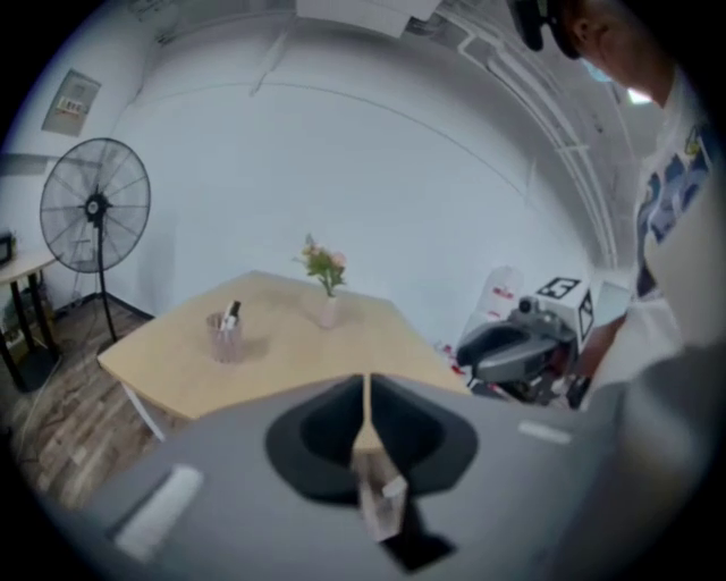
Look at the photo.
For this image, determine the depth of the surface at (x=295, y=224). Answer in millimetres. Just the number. 1027
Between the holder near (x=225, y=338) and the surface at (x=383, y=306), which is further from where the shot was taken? surface at (x=383, y=306)
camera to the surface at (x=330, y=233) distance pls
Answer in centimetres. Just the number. 108.2
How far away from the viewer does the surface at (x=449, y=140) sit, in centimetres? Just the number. 103.0
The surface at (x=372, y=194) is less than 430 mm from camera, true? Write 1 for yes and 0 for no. 0
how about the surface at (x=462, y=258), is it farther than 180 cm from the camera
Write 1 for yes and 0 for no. 0
